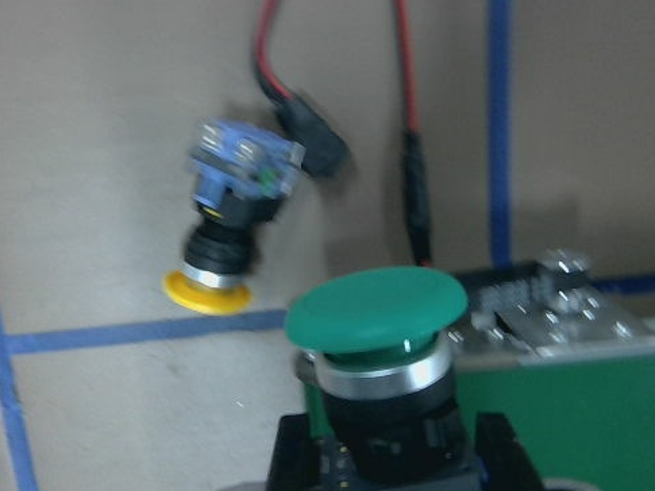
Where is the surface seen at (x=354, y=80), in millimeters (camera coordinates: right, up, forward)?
(12, 72, 271)

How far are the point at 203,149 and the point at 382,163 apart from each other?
81 millimetres

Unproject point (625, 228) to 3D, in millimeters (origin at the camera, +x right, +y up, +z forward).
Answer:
(141, 8, 292)

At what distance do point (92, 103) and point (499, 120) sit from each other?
0.178 meters

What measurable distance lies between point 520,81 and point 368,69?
68mm

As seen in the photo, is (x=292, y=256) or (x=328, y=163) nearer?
(x=328, y=163)

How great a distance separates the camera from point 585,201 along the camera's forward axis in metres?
0.288

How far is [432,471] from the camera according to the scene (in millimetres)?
127

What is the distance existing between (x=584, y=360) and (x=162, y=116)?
19.9 cm

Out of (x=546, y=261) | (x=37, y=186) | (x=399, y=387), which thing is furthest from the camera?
(x=37, y=186)

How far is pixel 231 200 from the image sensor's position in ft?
0.809

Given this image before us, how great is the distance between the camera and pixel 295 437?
14.0 centimetres

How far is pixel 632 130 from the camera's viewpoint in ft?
0.919

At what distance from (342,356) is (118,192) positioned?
190 millimetres

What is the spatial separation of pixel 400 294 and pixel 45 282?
218mm

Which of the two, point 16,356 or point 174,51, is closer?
point 174,51

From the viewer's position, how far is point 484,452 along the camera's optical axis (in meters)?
0.134

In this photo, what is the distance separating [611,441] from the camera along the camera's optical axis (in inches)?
9.45

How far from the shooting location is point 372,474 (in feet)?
0.423

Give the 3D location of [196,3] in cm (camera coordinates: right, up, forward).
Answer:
(-5.5, 10.2, 26.2)

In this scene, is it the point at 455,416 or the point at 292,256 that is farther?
the point at 292,256

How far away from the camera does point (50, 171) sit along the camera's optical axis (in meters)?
0.279

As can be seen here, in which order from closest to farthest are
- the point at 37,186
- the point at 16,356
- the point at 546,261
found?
the point at 546,261 → the point at 37,186 → the point at 16,356
